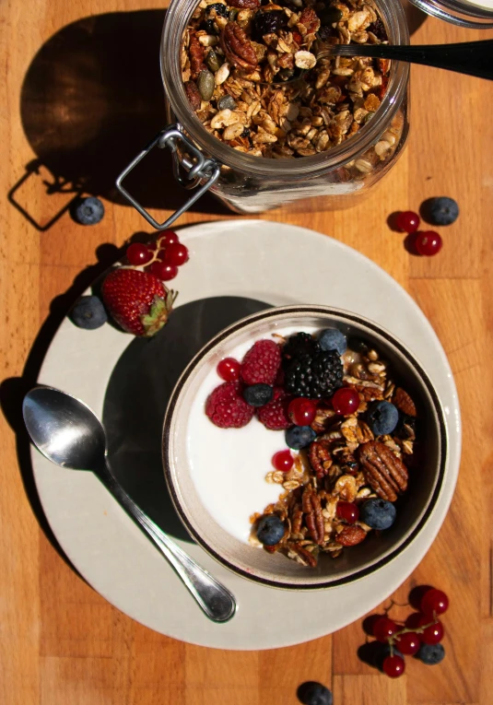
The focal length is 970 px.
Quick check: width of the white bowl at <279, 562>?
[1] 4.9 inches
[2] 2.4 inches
1
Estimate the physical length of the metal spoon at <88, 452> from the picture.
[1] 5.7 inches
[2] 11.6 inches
1
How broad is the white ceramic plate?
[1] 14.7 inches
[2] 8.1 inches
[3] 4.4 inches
2
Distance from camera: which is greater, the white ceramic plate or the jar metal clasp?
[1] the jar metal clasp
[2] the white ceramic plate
2
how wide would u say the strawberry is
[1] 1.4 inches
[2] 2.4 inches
1
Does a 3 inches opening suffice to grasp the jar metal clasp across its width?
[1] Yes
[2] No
1
